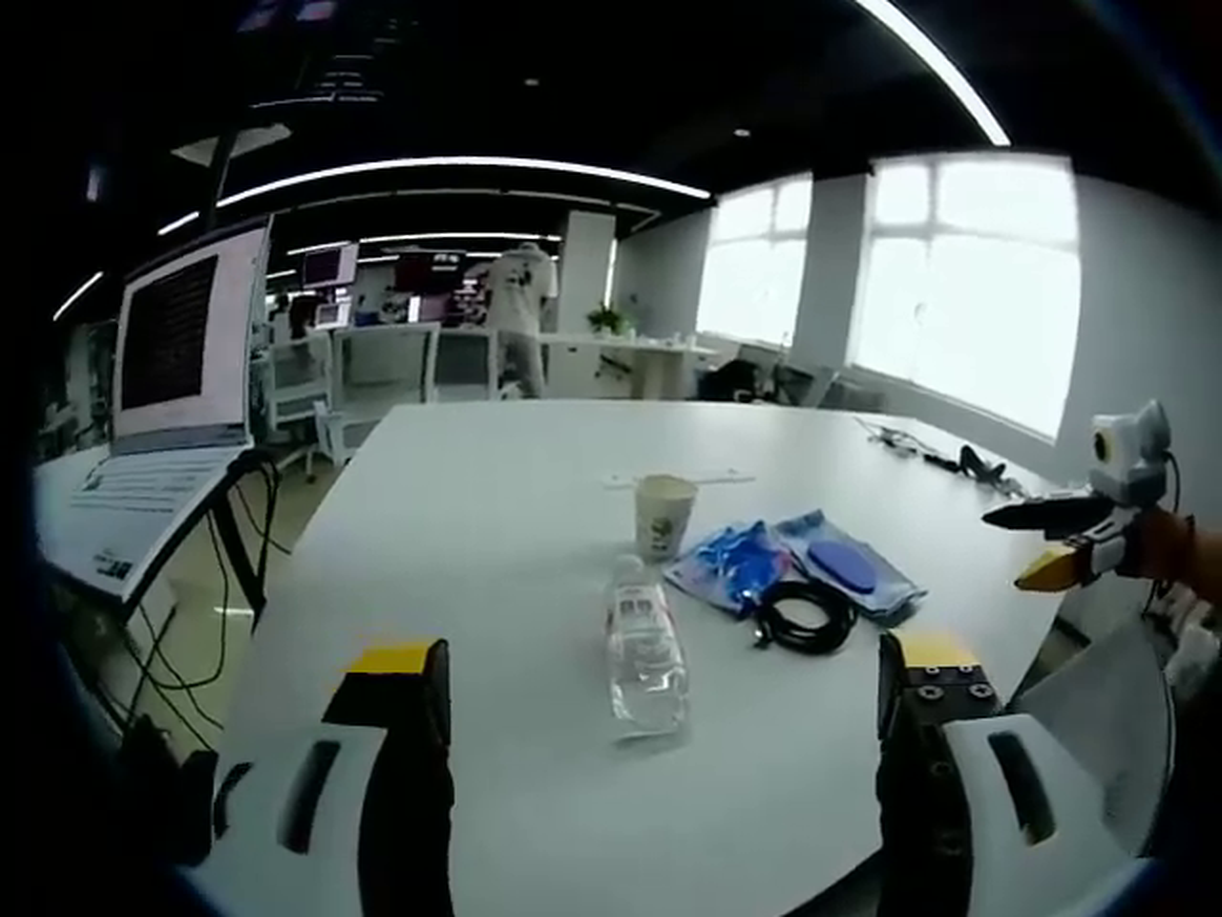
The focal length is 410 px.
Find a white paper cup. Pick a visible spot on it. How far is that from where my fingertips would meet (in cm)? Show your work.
Where the fingertips would meet: at (642, 628), depth ≈ 12.4 cm
White paper cup: at (663, 495), depth ≈ 46.9 cm
Ahead = object depth - fingertip depth = 46.9 - 12.4 = 34.5 cm
Right of the fingertips ≈ 1.7 cm
Down from the fingertips ≈ -2.3 cm
Straight-line distance = √(ahead² + right² + down²) = √(34.5² + 1.7² + (-2.3)²) = 34.6 cm
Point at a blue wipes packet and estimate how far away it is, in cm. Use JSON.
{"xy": [736, 562], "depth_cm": 43.4}
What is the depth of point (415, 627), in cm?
29.8
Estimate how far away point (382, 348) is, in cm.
121.3
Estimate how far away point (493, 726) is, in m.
0.228
